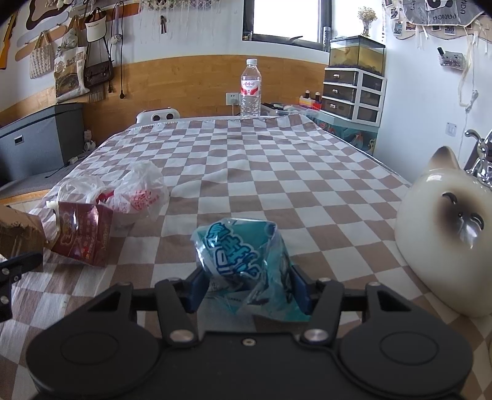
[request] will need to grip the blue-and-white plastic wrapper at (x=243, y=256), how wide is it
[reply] The width of the blue-and-white plastic wrapper at (x=243, y=256) is 1.8 inches.
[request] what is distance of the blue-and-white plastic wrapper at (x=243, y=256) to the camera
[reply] The blue-and-white plastic wrapper at (x=243, y=256) appears at a camera distance of 4.7 inches.
